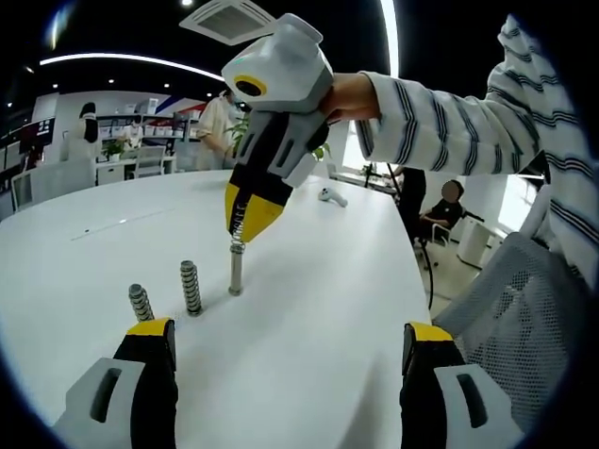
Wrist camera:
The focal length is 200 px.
Find the real distance, not the image one, between the spot at pixel [284, 258] and the spot at pixel [360, 200]. Measure in meters. Round it.
Answer: 0.80 m.
I want to know how far the spot at pixel [322, 380] is from the camera. Measure in meters. Round it.
Answer: 0.12 m.
Kindly provide the distance between the spot at pixel [322, 380] and the spot at pixel [138, 206]. Measure in meters. Round it.
Answer: 0.57 m.
closest to cam between the spot at pixel [284, 258] and the spot at pixel [219, 307]?
Answer: The spot at pixel [219, 307].
Under 0.046 m from the camera, the spot at pixel [220, 381]? Answer yes or no.
Answer: No.
Let me know the depth of the spot at pixel [338, 103]. Measure in meters. Round it.
Answer: 0.16 m.
Compute the depth of the spot at pixel [360, 200] in camera coordinates. Measure in meters. Round it.
Answer: 1.01 m.
